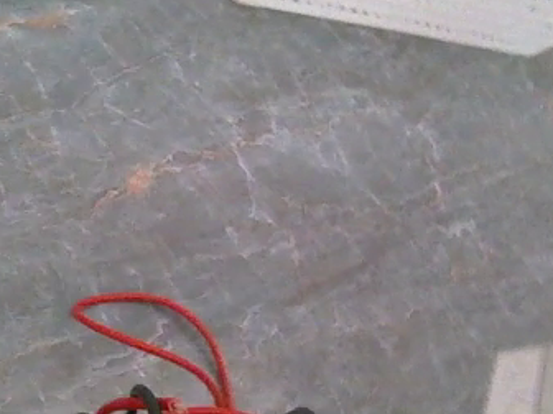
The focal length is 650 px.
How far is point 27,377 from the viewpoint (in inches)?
9.56

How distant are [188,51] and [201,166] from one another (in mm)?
76

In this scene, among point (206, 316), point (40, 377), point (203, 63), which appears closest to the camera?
point (40, 377)

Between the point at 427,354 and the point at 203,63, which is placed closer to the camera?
the point at 427,354

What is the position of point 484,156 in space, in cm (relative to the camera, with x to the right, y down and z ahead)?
(14.0, -3.3, 45.3)

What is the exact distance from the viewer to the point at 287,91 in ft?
1.28

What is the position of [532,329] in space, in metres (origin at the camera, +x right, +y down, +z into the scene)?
(0.153, 0.074, 0.395)

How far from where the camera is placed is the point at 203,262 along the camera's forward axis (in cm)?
30.7

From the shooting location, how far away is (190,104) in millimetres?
349

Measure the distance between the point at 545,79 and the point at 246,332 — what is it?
370 mm

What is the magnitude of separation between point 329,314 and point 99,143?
14.2 cm

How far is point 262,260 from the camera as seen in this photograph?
0.32m

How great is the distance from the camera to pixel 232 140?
352mm

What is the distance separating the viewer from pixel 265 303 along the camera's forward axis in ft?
1.03

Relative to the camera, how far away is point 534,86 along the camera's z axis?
528mm

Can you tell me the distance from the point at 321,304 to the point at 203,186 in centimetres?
8.5

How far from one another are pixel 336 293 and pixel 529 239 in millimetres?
167

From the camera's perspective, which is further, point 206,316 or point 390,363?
point 390,363

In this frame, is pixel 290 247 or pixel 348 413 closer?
pixel 348 413

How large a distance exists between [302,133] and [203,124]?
62 mm

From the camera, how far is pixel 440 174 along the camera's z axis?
0.42m

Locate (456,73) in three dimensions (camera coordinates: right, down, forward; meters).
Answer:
(0.129, -0.096, 0.485)

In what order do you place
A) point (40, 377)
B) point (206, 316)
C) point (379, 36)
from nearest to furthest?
point (40, 377)
point (206, 316)
point (379, 36)
